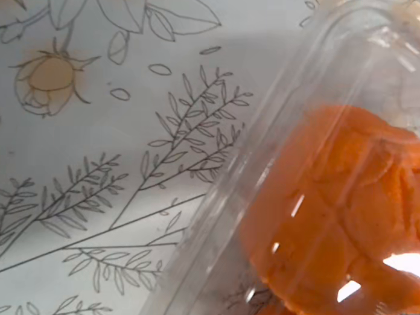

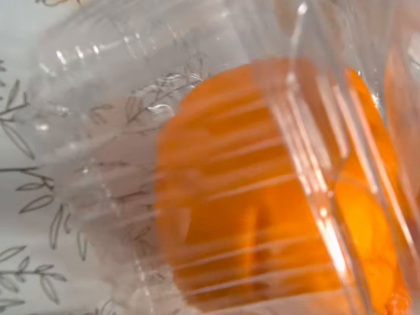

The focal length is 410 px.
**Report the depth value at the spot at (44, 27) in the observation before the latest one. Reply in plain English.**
The depth is 0.14 metres.

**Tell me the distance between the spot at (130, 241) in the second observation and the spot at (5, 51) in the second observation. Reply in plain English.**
Around 0.06 metres, point to point.

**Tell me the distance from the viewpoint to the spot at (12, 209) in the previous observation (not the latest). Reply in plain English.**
Depth: 0.15 metres.

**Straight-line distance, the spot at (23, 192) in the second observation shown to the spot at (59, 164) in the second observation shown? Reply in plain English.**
My estimate is 0.01 metres.

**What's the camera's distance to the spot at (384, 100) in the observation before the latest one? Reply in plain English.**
I'd say 0.16 metres.

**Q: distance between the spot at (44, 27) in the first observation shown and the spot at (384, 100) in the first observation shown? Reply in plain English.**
I'd say 0.13 metres.

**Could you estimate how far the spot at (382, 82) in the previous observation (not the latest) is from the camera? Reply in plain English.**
It's about 0.16 metres away.

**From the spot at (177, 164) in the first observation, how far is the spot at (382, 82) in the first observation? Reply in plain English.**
It's about 0.09 metres.

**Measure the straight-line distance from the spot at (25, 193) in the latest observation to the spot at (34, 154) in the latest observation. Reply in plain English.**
It's about 0.01 metres.

